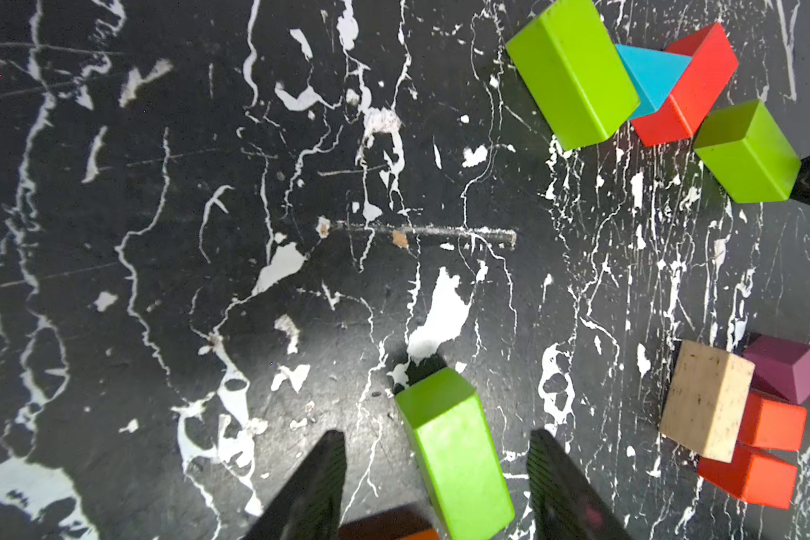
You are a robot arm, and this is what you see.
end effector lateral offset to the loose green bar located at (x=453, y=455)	Right: 0.006 m.
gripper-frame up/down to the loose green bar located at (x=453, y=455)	Down: 0.044 m.
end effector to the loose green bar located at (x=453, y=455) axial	0.029 m.
